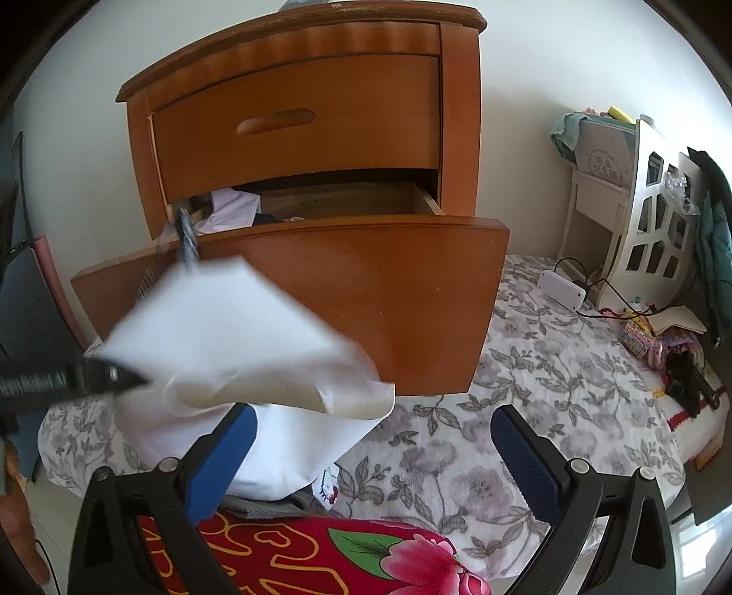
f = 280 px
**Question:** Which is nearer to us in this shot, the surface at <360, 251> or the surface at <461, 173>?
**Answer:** surface at <360, 251>

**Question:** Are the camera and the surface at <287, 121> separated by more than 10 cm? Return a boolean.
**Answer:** True

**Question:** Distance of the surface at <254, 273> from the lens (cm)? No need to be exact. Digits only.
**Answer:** 16

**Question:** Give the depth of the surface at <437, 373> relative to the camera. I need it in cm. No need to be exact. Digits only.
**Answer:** 21

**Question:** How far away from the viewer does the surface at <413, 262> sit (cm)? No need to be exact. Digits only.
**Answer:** 15

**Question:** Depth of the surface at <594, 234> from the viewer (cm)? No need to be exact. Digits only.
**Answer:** 62

